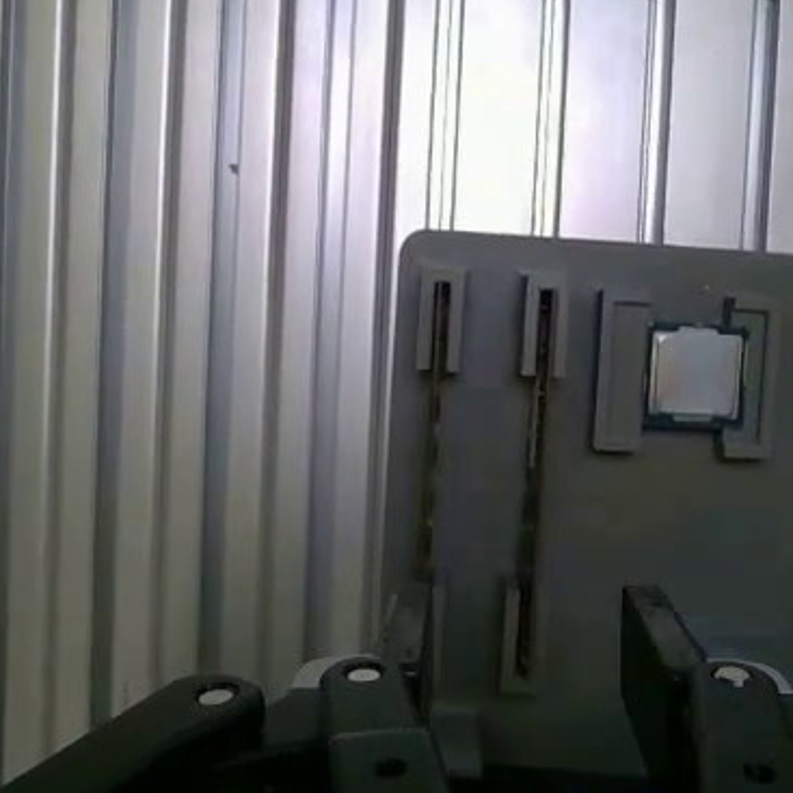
Input: Width across the square silver processor chip, please.
Output: around 0.032 metres
